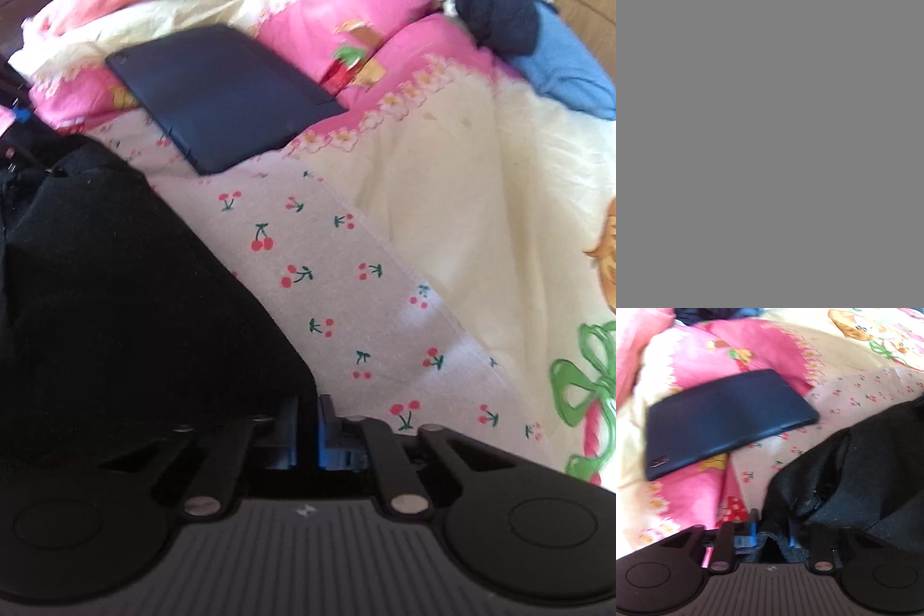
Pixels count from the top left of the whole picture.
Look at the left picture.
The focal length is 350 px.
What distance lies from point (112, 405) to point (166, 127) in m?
0.23

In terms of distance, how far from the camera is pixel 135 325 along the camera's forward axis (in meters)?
0.13

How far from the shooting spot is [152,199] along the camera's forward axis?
0.567 ft

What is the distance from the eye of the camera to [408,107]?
22.2 cm

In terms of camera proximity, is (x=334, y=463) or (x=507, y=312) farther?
(x=507, y=312)

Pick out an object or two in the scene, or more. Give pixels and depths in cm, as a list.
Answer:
- dark blue tablet (225, 95): 26.6 cm

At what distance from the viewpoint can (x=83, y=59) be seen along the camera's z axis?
0.821 feet

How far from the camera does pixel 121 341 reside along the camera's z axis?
0.426ft

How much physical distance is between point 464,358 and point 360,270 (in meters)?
0.07

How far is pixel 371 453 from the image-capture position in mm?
74

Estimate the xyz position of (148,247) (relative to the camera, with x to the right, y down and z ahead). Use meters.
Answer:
(-0.075, -0.029, 0.152)

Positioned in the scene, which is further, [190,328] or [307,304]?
[307,304]

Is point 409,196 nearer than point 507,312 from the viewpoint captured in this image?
No

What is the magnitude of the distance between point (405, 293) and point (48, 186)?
0.23m

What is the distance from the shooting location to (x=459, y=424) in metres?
0.14

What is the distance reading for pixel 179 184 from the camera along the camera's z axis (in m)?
0.21

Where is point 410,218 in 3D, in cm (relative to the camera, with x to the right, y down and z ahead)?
(5.7, -5.1, 18.9)

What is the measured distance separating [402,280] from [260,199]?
95mm
